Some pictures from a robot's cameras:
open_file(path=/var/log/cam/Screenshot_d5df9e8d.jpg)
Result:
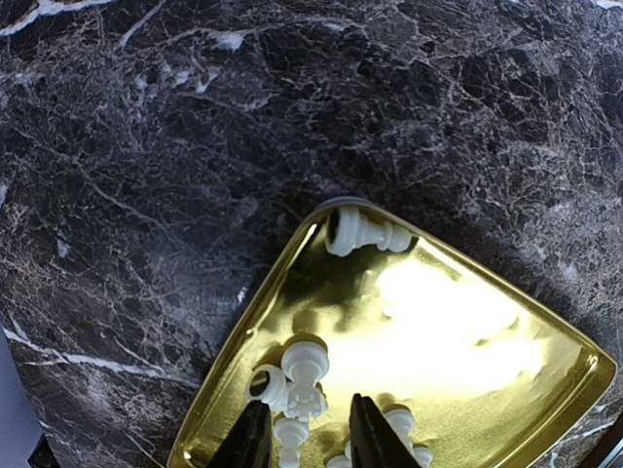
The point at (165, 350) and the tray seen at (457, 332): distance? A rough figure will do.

I'd say 12 centimeters.

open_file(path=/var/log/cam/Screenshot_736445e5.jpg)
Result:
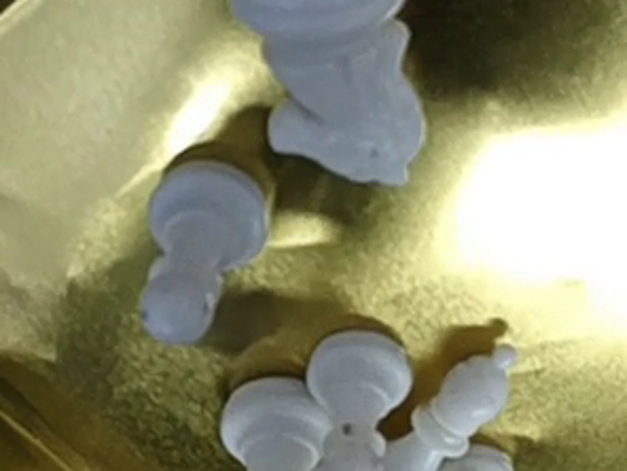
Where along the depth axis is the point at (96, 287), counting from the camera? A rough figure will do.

11 centimeters.

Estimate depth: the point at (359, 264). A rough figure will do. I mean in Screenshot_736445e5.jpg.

The camera is 10 centimeters from the point at (359, 264).

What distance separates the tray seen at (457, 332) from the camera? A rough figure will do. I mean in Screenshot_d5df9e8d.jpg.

11 centimeters, roughly.

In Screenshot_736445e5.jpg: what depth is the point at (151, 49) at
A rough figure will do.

I'd say 8 centimeters.

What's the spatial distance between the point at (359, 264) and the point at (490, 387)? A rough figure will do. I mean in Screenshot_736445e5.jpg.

Best guess: 3 centimeters.

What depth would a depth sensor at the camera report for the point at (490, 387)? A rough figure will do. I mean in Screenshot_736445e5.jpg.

I'd say 11 centimeters.

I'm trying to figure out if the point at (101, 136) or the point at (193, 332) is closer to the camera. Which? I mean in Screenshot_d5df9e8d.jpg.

It looks like the point at (101, 136) is nearer.

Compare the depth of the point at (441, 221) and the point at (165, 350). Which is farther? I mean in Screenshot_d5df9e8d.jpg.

Looks like the point at (165, 350).

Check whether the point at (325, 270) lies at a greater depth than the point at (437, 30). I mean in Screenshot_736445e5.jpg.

yes

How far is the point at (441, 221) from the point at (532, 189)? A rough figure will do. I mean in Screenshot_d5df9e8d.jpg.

approx 4 centimeters

